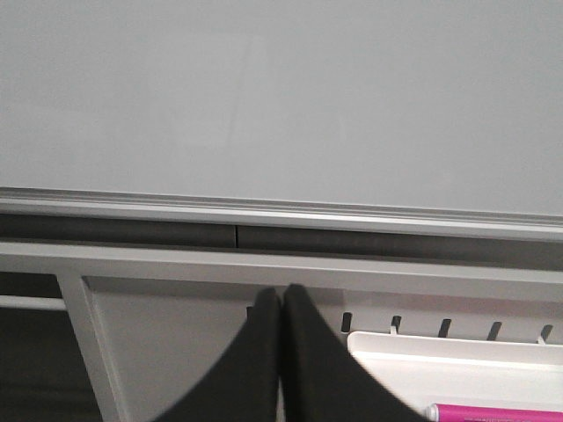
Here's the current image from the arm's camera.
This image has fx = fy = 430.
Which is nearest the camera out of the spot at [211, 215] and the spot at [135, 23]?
The spot at [135, 23] is nearer the lens.
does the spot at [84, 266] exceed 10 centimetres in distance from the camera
Yes
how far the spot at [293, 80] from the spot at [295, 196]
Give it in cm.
They're about 8 centimetres apart.
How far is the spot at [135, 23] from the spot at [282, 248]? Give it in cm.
It comes to 18 centimetres.
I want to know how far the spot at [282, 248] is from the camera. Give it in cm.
I'd estimate 33 centimetres.
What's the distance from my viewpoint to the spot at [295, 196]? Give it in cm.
The depth is 29 centimetres.
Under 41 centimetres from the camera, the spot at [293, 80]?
Yes
